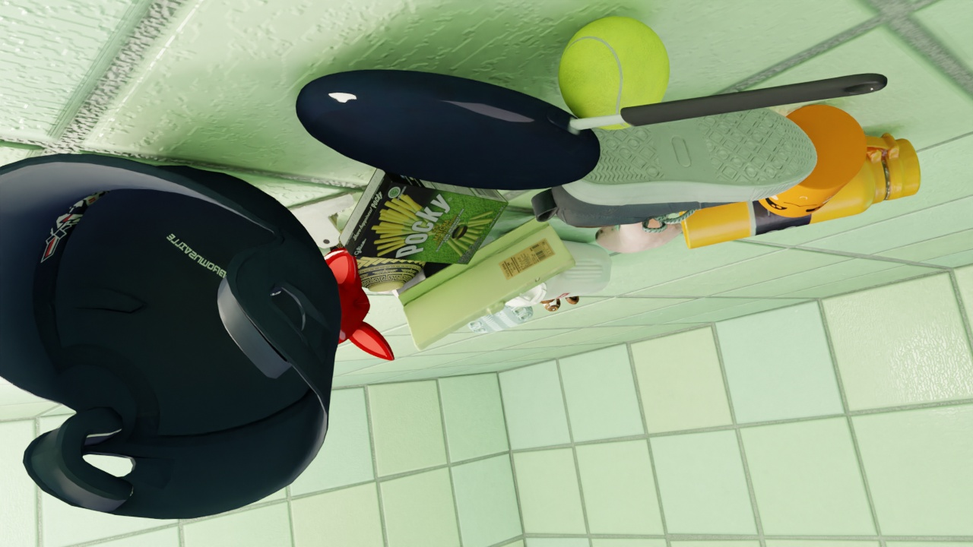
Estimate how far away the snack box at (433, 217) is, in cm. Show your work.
Opposite edges: (354, 209), (488, 235)
Physical size across the view ≈ 12.7 cm
Size in the image = √((488 - 354)² + (235 - 209)²) = 136 px
Focal length ≈ 700 px
Depth = focal length · physical size / size in the image = 700 · 12.7 / 136 = 65.4 cm
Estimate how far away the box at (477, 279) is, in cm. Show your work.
Opposite edges: (408, 324), (562, 239)
Physical size across the view ≈ 19.1 cm
Size in the image = √((562 - 408)² + (324 - 239)²) = 176 px
Depth = focal length · physical size / size in the image = 700 · 19.1 / 176 = 76.0 cm
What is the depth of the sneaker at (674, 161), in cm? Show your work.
Opposite edges: (532, 199), (816, 161)
Physical size across the view ≈ 23.7 cm
Size in the image = √((816 - 532)² + (199 - 161)²) = 287 px
Depth = focal length · physical size / size in the image = 700 · 23.7 / 287 = 57.8 cm
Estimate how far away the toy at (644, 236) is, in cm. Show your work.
Opposite edges: (596, 243), (681, 228)
Physical size across the view ≈ 10.6 cm
Size in the image = √((681 - 596)² + (243 - 228)²) = 86 px
Depth = focal length · physical size / size in the image = 700 · 10.6 / 86 = 86.3 cm
